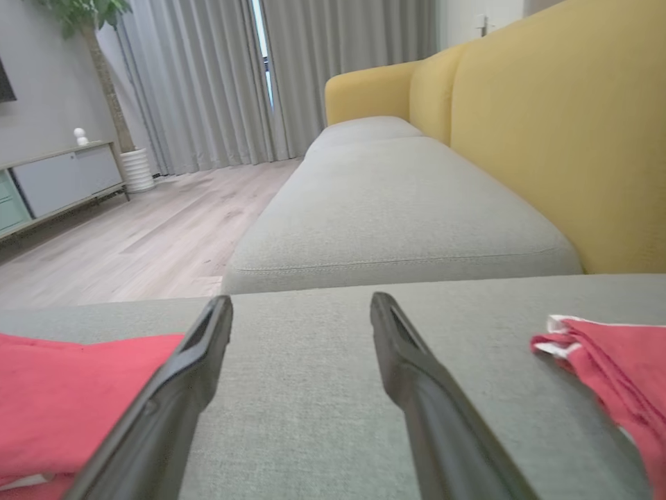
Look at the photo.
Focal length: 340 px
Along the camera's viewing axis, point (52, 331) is 0.3m out.
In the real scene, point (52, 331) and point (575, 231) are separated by 0.7m, point to point.
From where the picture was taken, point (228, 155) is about 3.6m away.
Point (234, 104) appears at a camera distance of 3.4m.
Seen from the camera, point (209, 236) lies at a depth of 1.7m.
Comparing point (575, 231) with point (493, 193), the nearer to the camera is point (575, 231).
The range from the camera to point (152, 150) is 3.6m.
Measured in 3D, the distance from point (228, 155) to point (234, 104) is 0.5m.
